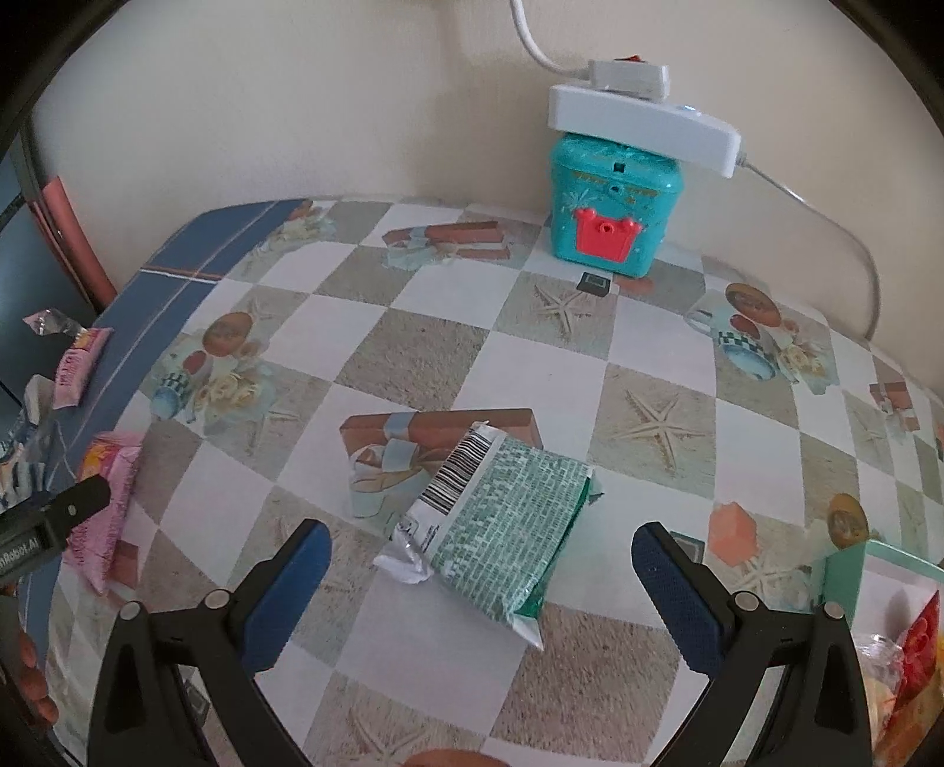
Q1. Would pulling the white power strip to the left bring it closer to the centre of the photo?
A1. Yes.

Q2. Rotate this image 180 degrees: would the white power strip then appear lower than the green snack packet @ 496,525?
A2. Yes.

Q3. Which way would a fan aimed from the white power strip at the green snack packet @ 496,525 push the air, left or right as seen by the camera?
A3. Left.

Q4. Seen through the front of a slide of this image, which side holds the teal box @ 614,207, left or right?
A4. Right.

